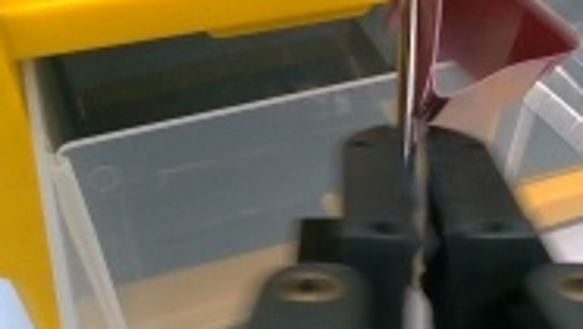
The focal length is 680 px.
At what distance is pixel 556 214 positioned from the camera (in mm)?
229

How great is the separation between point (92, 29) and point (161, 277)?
0.066 m

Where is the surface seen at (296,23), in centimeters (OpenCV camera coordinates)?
(0.1, -3.2, 15.5)

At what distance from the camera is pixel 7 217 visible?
15.6 centimetres

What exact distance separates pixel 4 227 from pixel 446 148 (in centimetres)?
10.2

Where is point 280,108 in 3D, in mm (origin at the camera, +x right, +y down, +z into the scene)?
(-2, -12, 148)

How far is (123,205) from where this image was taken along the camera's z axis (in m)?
0.153

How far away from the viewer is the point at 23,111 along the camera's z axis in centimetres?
14.1

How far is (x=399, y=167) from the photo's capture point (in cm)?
10.3

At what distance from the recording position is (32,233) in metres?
0.161

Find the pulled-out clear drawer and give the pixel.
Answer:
(217, 198)

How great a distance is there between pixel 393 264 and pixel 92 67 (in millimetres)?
104

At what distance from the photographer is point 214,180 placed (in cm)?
15.7

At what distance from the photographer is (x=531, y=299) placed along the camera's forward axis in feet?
0.236

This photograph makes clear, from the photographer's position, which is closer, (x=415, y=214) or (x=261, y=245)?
(x=415, y=214)

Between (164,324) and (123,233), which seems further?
(164,324)

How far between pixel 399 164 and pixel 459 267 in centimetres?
2.6
